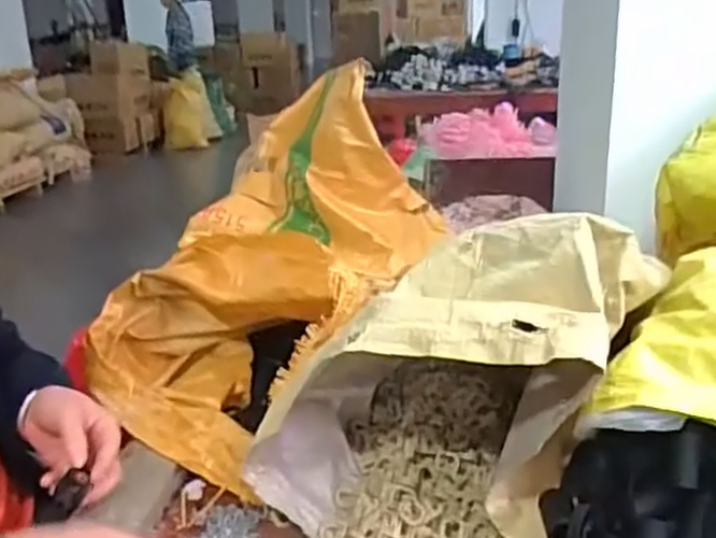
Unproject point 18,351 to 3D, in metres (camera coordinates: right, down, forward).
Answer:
(-0.357, 0.087, 0.793)

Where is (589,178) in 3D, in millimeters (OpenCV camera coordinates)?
(435, -170, 1413)

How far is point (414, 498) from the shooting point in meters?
0.727

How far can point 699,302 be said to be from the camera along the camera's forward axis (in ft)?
2.230

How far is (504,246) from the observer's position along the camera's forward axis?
0.705m

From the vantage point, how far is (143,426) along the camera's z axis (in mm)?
837

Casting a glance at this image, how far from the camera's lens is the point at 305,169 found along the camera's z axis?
1.149 meters

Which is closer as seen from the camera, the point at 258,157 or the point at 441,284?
the point at 441,284

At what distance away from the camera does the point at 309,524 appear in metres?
0.690

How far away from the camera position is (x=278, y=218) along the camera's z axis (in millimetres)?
1172

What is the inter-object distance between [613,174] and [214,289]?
2.363 ft

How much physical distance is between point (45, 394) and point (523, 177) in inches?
45.26

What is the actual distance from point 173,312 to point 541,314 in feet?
1.936

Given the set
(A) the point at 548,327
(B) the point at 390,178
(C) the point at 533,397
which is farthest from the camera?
(B) the point at 390,178

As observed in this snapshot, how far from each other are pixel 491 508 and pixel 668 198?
478 mm

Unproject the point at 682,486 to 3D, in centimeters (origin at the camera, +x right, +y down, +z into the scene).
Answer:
(26.2, 17.6, 60.9)

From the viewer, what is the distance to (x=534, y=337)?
57.2cm

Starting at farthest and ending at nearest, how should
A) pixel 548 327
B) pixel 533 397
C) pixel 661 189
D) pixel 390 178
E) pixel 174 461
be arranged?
pixel 390 178 → pixel 661 189 → pixel 174 461 → pixel 533 397 → pixel 548 327

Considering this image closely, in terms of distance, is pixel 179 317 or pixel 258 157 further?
pixel 258 157

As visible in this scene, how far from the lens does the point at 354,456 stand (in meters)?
0.772

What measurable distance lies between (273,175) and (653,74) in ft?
2.151

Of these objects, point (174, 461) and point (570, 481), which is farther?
point (174, 461)

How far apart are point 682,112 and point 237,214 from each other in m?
0.742
